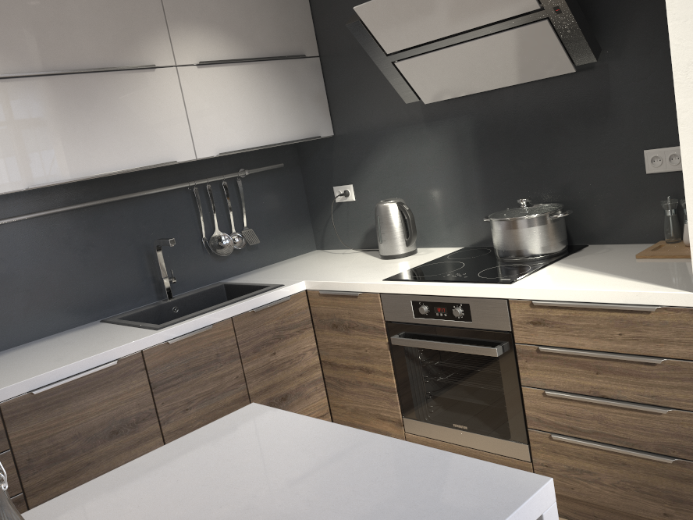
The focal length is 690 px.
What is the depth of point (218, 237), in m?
3.389
